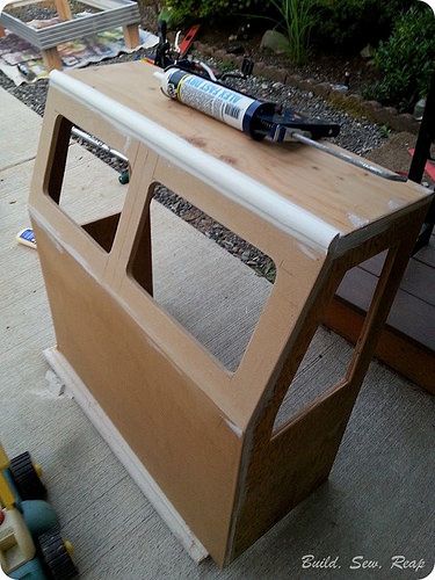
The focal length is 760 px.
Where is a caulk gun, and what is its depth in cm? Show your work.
Position in the image: (256, 115)
Opposite edges: (154, 73), (405, 178)
Apparent size = sqrt((405 - 154)**2 + (178 - 73)**2) = 272 px
Actual size ~ 44.5 cm
Depth = focal length * actual size / apparent size = 760 * 44.5 / 272 = 124.3 cm
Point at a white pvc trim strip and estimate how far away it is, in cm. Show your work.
Position in the image: (203, 166)
Opposite edges: (50, 75), (331, 240)
Apparent size = sqrt((331 - 50)**2 + (240 - 75)**2) = 326 px
Actual size ~ 50.0 cm
Depth = focal length * actual size / apparent size = 760 * 50.0 / 326 = 116.6 cm
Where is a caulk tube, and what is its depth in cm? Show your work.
Position in the image: (216, 101)
Opposite edges: (154, 73), (267, 127)
Apparent size = sqrt((267 - 154)**2 + (127 - 73)**2) = 125 px
Actual size ~ 20.7 cm
Depth = focal length * actual size / apparent size = 760 * 20.7 / 125 = 125.9 cm
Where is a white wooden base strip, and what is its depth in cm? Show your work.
Position in the image: (125, 454)
Opposite edges: (46, 349), (202, 558)
Apparent size = sqrt((202 - 46)**2 + (558 - 349)**2) = 261 px
Actual size ~ 55.9 cm
Depth = focal length * actual size / apparent size = 760 * 55.9 / 261 = 162.8 cm
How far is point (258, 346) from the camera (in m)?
1.118
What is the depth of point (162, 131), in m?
1.250
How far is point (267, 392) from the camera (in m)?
1.115
